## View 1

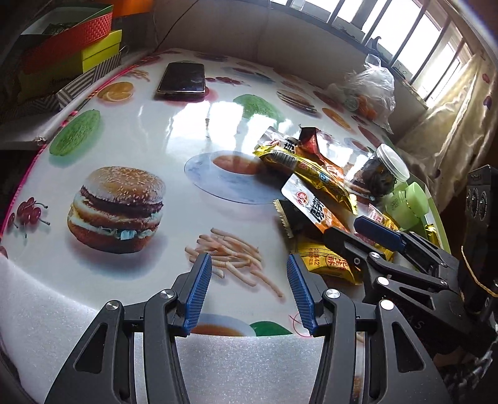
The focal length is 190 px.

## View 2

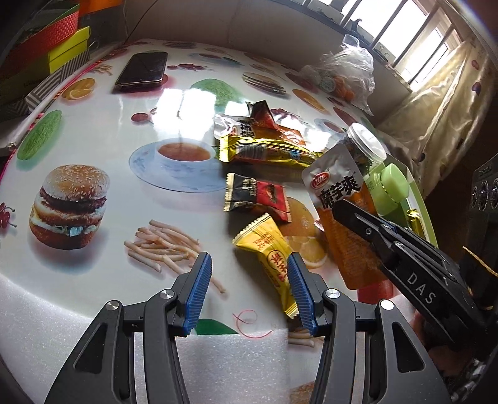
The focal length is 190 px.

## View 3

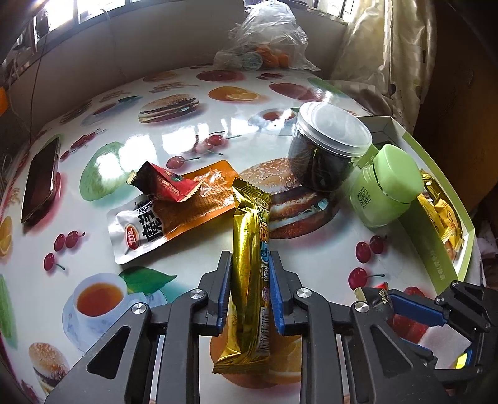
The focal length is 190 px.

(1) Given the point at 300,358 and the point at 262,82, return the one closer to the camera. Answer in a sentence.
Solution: Comparing how far the point at 300,358 and the point at 262,82 are from the camera, the nearer is the point at 300,358.
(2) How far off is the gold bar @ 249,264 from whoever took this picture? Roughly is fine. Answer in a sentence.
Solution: The distance between the lens and the gold bar @ 249,264 is 0.11 meters.
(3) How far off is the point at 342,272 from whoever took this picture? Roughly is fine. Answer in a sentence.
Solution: The estimated depth of the point at 342,272 from the camera is 0.13 meters.
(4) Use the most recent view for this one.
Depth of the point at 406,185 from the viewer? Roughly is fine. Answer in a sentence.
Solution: Relative to the camera, the point at 406,185 sits at a depth of 0.11 meters.
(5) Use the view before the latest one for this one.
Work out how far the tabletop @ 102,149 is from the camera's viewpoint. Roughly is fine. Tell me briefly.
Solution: The tabletop @ 102,149 sits 0.15 meters from the camera.
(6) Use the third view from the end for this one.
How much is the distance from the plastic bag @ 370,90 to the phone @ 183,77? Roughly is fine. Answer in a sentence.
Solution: As the crow flies, the plastic bag @ 370,90 to the phone @ 183,77 is 0.49 meters.
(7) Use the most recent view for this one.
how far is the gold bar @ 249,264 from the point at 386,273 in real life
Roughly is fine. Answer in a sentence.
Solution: The point at 386,273 and the gold bar @ 249,264 sit about 0.13 meters from each other.
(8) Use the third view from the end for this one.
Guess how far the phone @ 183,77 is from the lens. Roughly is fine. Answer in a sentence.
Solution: Relative to the camera, the phone @ 183,77 sits at a depth of 0.26 meters.
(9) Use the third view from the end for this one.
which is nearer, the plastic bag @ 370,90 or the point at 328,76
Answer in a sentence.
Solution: Of the plastic bag @ 370,90 and the point at 328,76, the camera is closer to the plastic bag @ 370,90.
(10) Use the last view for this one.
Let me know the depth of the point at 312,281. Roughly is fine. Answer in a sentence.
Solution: The estimated depth of the point at 312,281 from the camera is 0.13 meters.
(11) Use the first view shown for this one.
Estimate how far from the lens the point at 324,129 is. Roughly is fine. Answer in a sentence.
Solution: The z-distance from the camera to the point at 324,129 is 0.31 meters.
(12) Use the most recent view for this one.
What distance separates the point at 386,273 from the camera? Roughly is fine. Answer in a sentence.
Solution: The range from the camera to the point at 386,273 is 0.13 meters.
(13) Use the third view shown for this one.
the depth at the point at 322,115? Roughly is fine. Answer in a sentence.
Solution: The estimated depth of the point at 322,115 from the camera is 0.14 meters.
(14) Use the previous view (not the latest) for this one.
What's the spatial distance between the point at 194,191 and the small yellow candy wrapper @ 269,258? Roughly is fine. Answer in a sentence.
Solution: The distance of the point at 194,191 from the small yellow candy wrapper @ 269,258 is about 0.08 meters.
